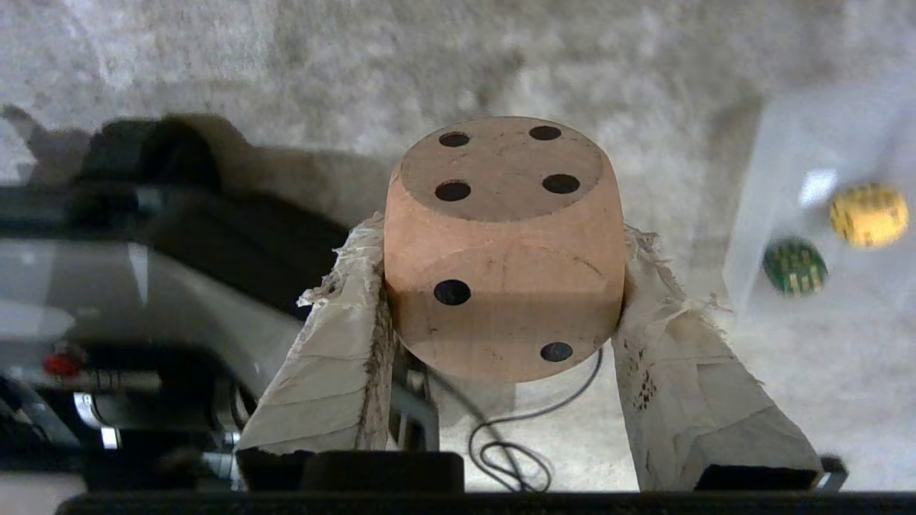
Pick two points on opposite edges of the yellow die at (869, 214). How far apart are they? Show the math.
Actual size ≈ 7.2 cm
Edges: (864, 185), (875, 246)
Apparent size = √((875 − 864)² + (246 − 185)²) = 62 px
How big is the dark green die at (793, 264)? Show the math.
Actual size ≈ 7.4 cm
Edges: (781, 240), (808, 294)
Apparent size = √((808 − 781)² + (294 − 240)²) = 60 px
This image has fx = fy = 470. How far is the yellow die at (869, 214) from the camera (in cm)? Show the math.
Depth = focal length × actual size ÷ apparent size = 470 × 7.2 ÷ 62 = 54.6 cm
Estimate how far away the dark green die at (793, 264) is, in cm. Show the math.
Depth = focal length × actual size ÷ apparent size = 470 × 7.4 ÷ 60 = 58.0 cm
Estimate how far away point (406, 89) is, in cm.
48.0
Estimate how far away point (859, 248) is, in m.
0.573
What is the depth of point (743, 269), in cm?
59.4
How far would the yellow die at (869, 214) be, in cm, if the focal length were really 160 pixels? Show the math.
Depth = focal length × actual size ÷ apparent size = 160 × 7.2 ÷ 62 = 18.6 cm
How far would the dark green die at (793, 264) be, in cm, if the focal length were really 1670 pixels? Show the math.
Depth = focal length × actual size ÷ apparent size = 1670 × 7.4 ÷ 60 = 206.0 cm
